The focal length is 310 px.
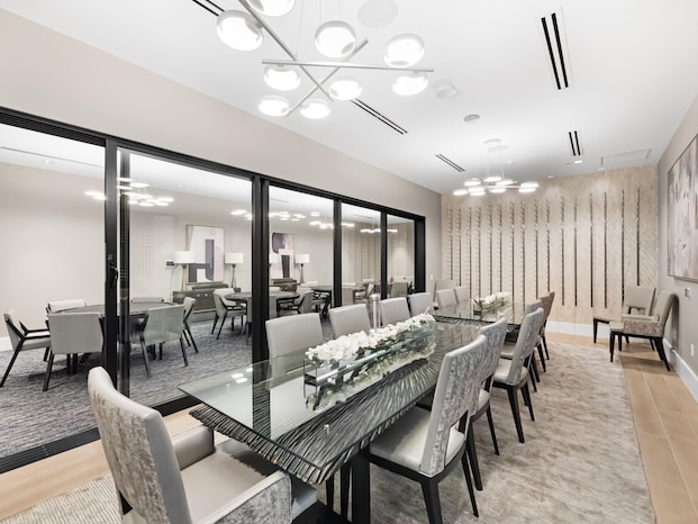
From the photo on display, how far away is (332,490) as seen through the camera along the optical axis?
5.74ft

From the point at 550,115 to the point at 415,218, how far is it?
3454mm

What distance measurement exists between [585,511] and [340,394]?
5.12 feet

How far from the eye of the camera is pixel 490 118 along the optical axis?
12.0 ft

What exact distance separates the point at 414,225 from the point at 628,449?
206 inches

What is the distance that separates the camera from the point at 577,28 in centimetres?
225

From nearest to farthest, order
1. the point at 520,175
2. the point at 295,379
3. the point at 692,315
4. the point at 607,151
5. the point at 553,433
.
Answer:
the point at 295,379 < the point at 553,433 < the point at 692,315 < the point at 607,151 < the point at 520,175

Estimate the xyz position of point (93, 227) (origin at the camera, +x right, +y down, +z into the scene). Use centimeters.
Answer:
(-485, -65, 587)

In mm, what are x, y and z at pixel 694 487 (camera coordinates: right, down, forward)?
(2157, 1409, 1993)

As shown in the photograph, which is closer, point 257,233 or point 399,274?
point 257,233

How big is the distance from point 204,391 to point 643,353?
241 inches

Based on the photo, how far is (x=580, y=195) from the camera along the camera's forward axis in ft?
20.2

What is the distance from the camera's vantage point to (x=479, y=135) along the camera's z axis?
13.6ft

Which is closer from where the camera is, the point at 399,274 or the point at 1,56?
the point at 1,56

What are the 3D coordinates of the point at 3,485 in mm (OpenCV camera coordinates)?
(-2195, 1417, 1965)

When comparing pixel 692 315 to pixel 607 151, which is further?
pixel 607 151

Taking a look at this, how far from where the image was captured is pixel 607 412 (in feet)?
9.70

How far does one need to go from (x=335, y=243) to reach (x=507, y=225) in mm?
4240

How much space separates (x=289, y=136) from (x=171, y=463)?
3.79 meters

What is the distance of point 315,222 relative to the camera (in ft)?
15.6

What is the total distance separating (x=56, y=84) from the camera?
2.22 m

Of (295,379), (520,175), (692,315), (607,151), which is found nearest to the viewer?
(295,379)

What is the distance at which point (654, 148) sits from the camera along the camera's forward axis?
184 inches
